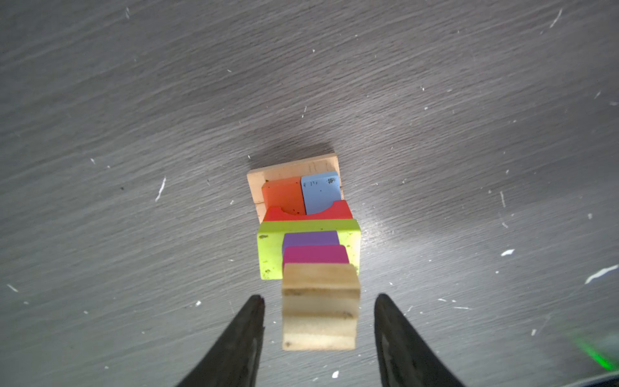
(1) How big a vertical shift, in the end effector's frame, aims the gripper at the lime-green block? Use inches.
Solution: 0.4 up
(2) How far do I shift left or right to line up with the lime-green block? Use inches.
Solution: 0.9 to the left
